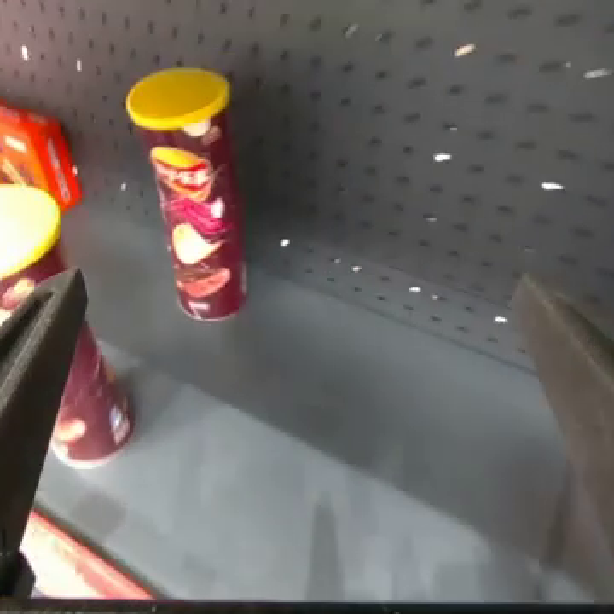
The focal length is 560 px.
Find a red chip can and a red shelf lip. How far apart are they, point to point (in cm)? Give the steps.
Red chip can: pixel (176, 101), depth ≈ 38.1 cm
Red shelf lip: pixel (92, 572), depth ≈ 38.4 cm
Offset in the image plane ≈ 33.0 cm
Depth offset = 38.4 − 38.1 = 0.3 cm
Distance = √(offset in the image plane² + depth offset²) = √(33.0² + 0.3²) = 33.0 cm
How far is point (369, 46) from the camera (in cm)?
35.6
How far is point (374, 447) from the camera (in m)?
0.439
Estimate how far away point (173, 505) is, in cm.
41.2
